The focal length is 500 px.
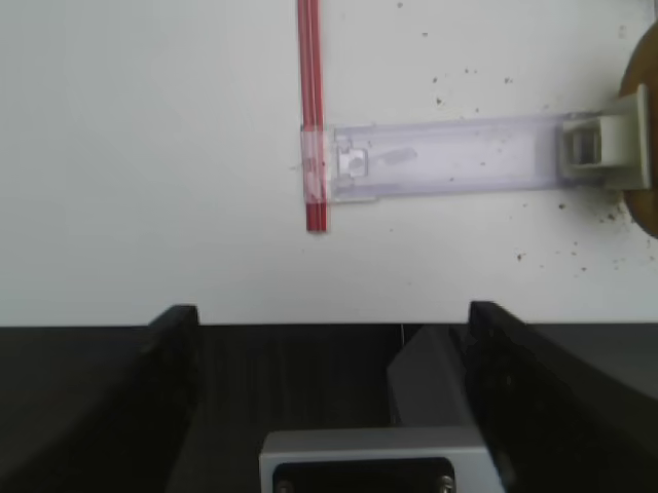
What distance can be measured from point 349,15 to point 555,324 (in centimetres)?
18.2

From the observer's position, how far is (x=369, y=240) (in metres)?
0.254

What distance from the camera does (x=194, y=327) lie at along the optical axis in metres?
0.116

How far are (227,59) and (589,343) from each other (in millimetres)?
227

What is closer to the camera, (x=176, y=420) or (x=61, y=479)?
(x=61, y=479)

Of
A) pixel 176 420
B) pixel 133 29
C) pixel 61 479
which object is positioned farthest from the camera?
pixel 133 29

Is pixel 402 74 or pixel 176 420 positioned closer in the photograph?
pixel 176 420

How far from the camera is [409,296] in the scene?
253 mm

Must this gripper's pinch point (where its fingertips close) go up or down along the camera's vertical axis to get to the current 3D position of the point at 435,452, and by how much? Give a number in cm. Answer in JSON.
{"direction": "down", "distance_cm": 7.6}

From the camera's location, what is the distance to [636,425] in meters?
0.067

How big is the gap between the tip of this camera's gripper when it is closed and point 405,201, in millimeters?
140

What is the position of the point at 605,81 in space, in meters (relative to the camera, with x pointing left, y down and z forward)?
(-0.129, -0.067, 0.239)

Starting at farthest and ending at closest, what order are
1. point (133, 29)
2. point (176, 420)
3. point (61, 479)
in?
point (133, 29) > point (176, 420) > point (61, 479)

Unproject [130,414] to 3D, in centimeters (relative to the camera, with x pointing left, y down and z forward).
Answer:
(3.3, 3.1, 8.3)

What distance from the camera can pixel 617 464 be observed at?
62 mm

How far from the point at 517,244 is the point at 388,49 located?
115 millimetres

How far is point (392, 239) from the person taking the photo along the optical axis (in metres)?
0.252

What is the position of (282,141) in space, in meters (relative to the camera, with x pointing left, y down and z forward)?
(0.024, -0.042, 0.255)

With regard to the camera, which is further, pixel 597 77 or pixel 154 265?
pixel 154 265

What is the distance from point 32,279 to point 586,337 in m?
0.286

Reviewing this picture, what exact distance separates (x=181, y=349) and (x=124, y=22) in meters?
0.215

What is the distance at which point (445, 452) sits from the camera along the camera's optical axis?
0.229 meters

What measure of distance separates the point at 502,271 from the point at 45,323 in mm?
241

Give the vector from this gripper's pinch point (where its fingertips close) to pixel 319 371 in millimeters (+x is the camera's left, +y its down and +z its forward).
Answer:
(16, 178, 579)

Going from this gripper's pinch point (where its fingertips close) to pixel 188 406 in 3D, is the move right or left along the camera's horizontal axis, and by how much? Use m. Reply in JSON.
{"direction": "left", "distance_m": 0.032}

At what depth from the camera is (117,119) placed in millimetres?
263

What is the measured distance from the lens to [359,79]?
251 millimetres
